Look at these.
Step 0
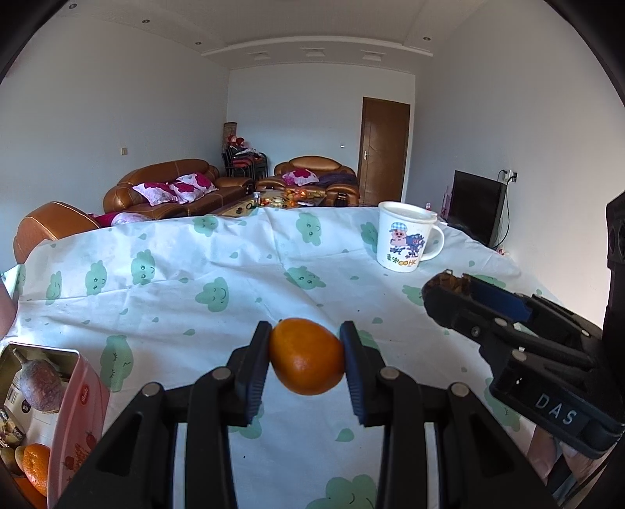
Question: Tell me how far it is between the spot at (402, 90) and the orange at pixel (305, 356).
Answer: about 4.84m

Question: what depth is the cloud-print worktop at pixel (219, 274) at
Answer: about 0.32m

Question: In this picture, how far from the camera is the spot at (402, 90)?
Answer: about 3.20m

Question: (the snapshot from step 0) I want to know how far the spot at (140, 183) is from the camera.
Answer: about 2.06m

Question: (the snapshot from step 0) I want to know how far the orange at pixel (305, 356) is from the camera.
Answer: about 0.10m

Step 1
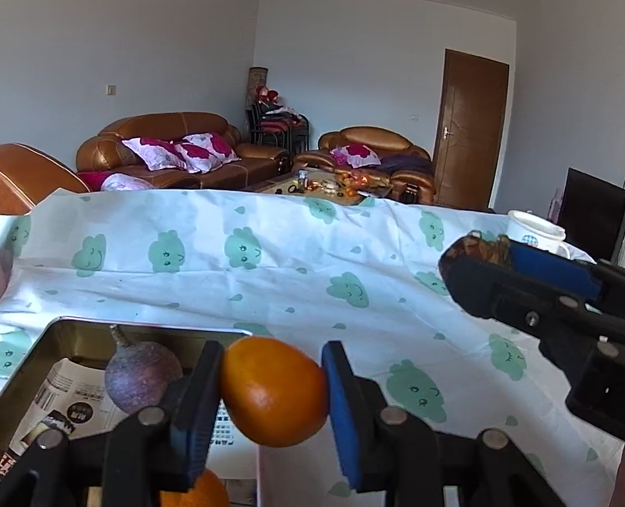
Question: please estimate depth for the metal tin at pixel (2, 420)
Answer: about 0.11m

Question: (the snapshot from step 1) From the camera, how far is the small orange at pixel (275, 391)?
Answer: about 0.09m

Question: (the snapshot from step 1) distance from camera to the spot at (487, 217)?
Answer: about 0.56m

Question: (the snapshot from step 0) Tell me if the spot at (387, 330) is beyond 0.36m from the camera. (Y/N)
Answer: N

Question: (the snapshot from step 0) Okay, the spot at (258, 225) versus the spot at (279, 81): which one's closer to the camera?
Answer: the spot at (258, 225)

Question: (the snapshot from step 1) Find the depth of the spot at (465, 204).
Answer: about 4.23m

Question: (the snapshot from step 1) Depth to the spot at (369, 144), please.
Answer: about 3.91m

